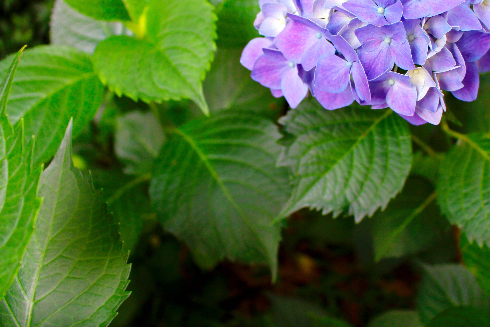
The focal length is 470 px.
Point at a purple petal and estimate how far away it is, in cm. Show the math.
Pixel: (296, 40)
Edges: (279, 49), (315, 29)
Size in pixels = √((315 − 279)² + (49 − 29)²) = 41 px
True size ≈ 2.1 cm
Distance = focal length × true size ÷ size in pixels = 470 × 2.1 ÷ 41 = 24.1 cm
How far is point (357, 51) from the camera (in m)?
0.24
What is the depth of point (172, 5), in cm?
31.0
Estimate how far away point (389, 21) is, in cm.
23.0
